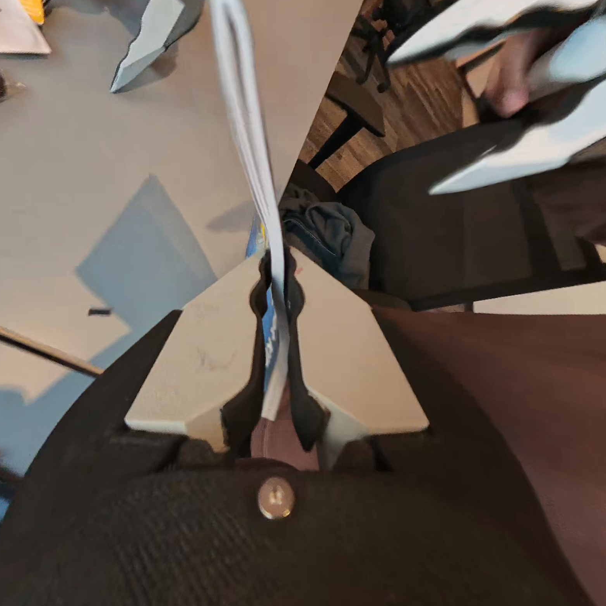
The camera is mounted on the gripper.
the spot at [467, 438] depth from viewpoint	0.067 m
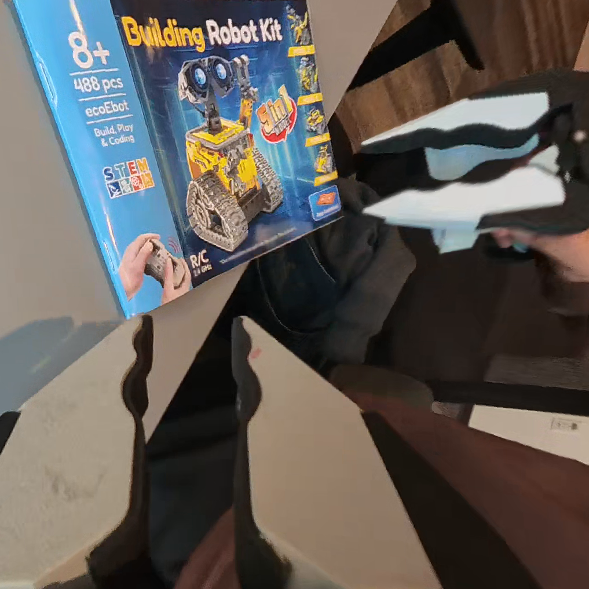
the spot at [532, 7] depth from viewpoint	3.517 m
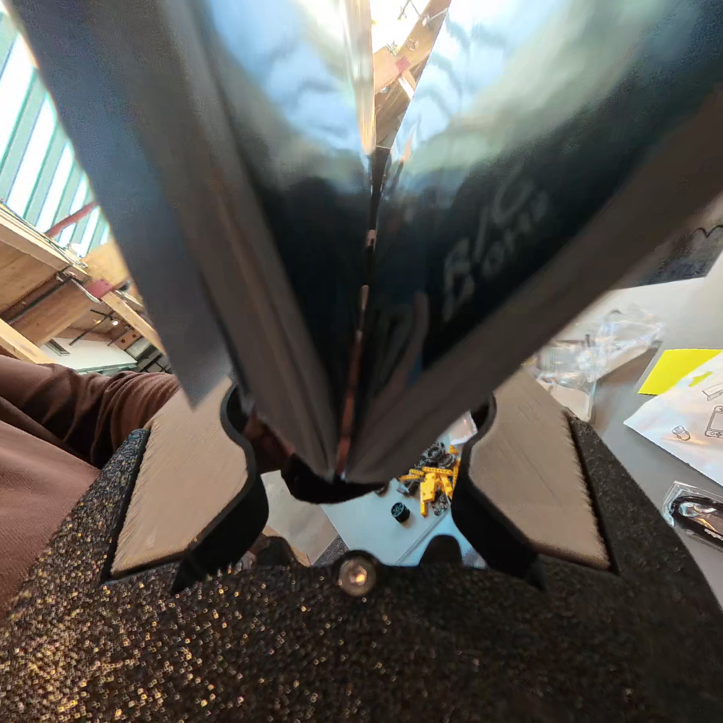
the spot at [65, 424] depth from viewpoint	0.343 m
